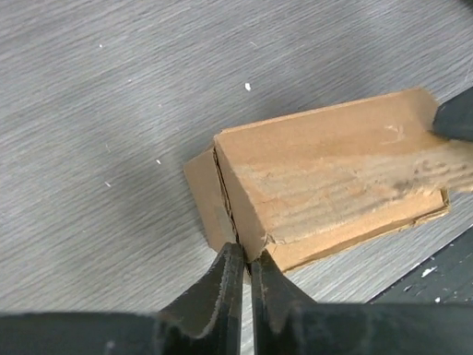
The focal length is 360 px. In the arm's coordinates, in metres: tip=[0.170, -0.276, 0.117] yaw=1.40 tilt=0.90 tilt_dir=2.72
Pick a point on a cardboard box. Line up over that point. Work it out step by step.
Cardboard box: at (305, 185)
Where the gripper would land: (205, 236)
Error right in the picture ~ 0.014 m
Error up in the picture ~ 0.028 m
Picture right, in the arm's axes = (cos(yaw), sin(yaw)) = (cos(1.40), sin(1.40)) = (0.170, 0.985)
Picture up, in the arm's axes = (-sin(yaw), cos(yaw)) = (-0.985, 0.170)
Move = error right * picture right + error up * picture up = 0.014 * (0.170, 0.985) + 0.028 * (-0.985, 0.170) = (-0.025, 0.019) m
Target = tip + move = (0.170, -0.276) + (-0.025, 0.019) = (0.145, -0.257) m
Length of the move = sqrt((-0.025)**2 + 0.019**2) = 0.031 m
Lined up before the move (within 0.02 m)? 0.031 >= 0.02, so no
